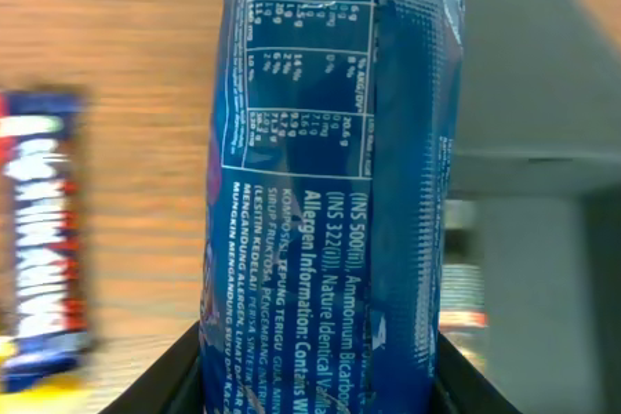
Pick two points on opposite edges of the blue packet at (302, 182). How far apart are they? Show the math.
Actual span: about 3.5 cm
Opposite edges: (207, 175), (443, 194)
Span in pixels = sqrt((443 - 207)^2 + (194 - 175)^2) = 237 px
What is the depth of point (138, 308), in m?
0.235
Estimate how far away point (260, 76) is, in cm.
6.1
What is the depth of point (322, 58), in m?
0.060
